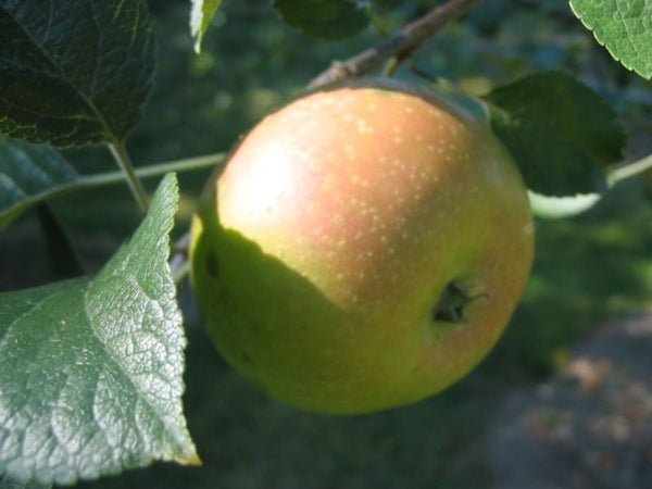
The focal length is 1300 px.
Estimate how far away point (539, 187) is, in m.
0.31
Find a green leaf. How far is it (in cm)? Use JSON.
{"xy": [556, 133], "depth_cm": 31.5}
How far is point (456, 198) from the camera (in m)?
0.27
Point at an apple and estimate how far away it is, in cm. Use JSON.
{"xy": [360, 246], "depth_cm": 26.5}
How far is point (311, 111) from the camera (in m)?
0.28
